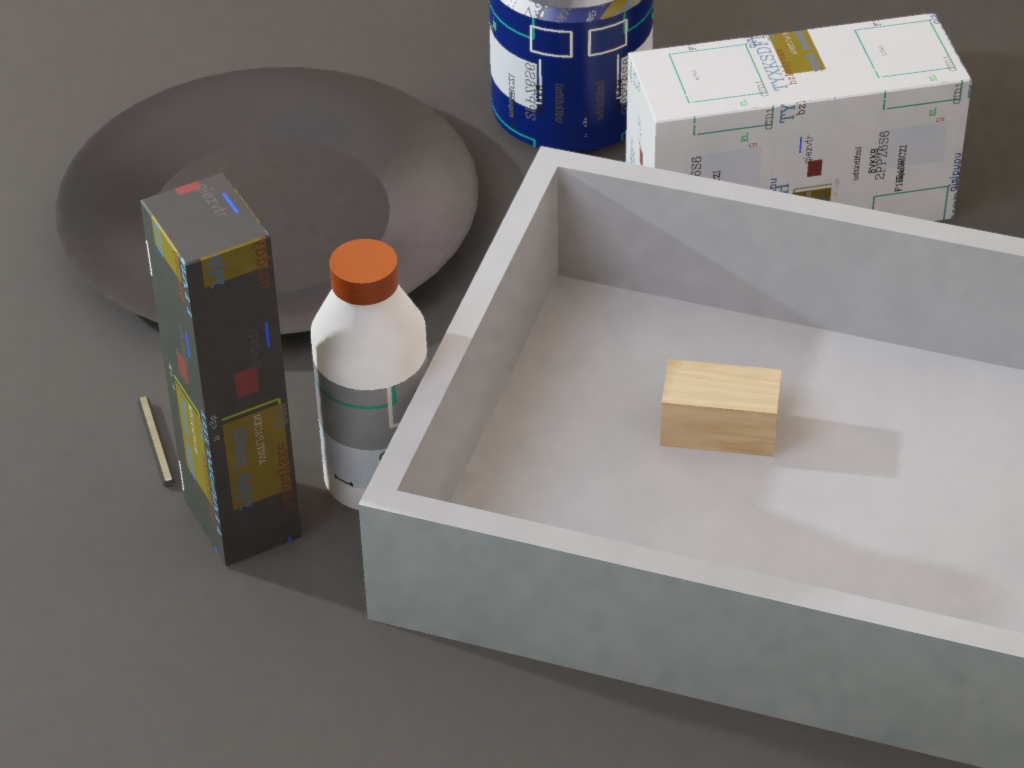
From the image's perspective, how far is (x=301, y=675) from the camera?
1129 mm

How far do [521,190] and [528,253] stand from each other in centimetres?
3.2

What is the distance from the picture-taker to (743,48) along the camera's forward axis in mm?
1308

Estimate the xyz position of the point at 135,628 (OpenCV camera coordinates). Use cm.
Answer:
(-17.0, 11.0, 115.1)

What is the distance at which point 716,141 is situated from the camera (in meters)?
1.281

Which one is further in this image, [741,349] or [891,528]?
[741,349]

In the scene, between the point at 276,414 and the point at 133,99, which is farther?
the point at 133,99

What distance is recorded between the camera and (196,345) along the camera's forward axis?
1080mm

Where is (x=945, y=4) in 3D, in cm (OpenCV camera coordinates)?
(25.3, -22.2, 149.1)

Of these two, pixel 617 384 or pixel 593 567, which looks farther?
pixel 617 384

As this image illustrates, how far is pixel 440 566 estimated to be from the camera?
3.647ft

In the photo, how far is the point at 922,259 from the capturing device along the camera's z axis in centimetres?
123.4

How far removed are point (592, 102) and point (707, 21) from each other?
149 mm

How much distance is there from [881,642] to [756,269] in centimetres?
27.4

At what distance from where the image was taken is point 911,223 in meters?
1.232

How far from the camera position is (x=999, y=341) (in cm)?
125.3

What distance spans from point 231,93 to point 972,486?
0.477 m
